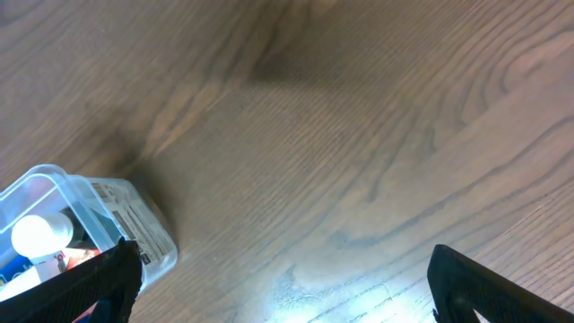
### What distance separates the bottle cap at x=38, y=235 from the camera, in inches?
The camera is separated from the bottle cap at x=38, y=235 by 7.8 inches.

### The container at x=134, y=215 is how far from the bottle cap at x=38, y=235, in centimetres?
The straight-line distance between the bottle cap at x=38, y=235 and the container at x=134, y=215 is 7.7 centimetres.

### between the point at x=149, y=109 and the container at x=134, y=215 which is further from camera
Comparing how far the point at x=149, y=109 and the container at x=134, y=215 are from the camera, the farther is the point at x=149, y=109.

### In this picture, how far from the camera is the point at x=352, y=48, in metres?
Relative to the camera, the point at x=352, y=48 sits at a depth of 0.289 metres.

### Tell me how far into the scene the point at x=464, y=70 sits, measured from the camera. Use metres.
The depth of the point at x=464, y=70 is 0.276 metres.

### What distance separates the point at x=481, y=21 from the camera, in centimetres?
From the lens, the point at x=481, y=21 is about 27.5 centimetres away.

